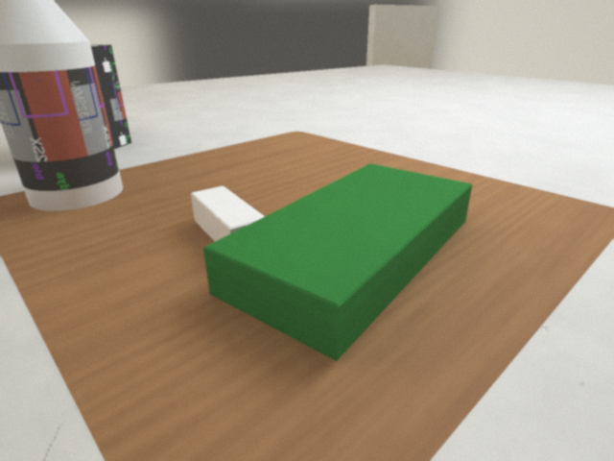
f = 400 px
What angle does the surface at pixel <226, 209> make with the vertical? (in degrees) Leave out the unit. 90
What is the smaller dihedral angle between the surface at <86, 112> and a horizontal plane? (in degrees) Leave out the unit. 90
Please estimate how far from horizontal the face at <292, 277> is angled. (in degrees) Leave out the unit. 0
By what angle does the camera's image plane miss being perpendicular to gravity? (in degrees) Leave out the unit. 63
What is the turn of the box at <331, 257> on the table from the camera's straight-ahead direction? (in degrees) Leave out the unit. 37
